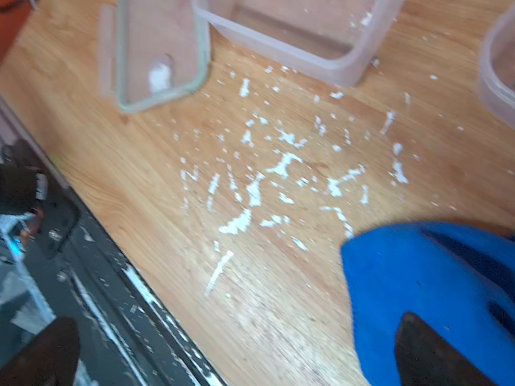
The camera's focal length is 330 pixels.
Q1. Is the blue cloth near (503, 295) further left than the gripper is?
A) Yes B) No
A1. B) No

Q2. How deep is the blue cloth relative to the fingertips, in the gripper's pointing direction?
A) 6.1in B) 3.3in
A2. B) 3.3in

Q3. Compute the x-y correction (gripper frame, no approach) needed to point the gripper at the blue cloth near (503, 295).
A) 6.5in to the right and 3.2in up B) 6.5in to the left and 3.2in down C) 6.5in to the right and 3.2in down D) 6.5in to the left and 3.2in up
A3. C) 6.5in to the right and 3.2in down

